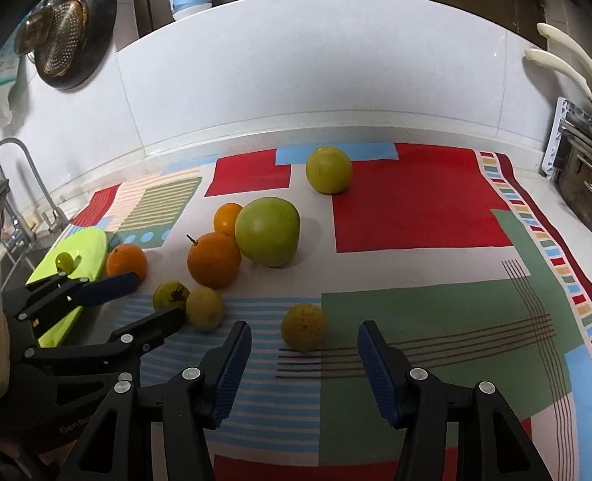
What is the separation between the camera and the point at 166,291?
149 millimetres

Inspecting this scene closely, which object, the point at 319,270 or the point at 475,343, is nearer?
the point at 475,343

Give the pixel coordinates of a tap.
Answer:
[38, 171]

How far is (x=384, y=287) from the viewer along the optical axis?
0.16 metres

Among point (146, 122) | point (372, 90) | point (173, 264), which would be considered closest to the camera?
point (173, 264)

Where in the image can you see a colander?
(59, 35)

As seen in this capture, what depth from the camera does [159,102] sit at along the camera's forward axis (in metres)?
0.29

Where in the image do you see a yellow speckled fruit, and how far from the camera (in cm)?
[304,326], 12.3 cm

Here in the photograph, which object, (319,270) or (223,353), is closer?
(223,353)

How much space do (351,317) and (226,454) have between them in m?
0.11

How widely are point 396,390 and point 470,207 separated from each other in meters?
0.23

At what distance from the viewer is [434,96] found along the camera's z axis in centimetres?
26.8

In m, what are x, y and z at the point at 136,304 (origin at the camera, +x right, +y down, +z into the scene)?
(-0.137, 0.051, 0.173)

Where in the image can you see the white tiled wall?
[301,71]

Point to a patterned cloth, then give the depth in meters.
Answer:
[413, 208], 0.218 meters

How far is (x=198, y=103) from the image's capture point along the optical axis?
11.83 inches

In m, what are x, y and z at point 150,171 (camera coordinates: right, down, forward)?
(-0.248, -0.121, 0.358)

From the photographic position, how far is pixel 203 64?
0.26m

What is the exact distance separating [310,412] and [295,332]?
0.147 ft

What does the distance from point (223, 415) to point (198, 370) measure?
0.02 m

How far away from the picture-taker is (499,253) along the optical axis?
165mm

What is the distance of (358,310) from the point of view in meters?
0.15
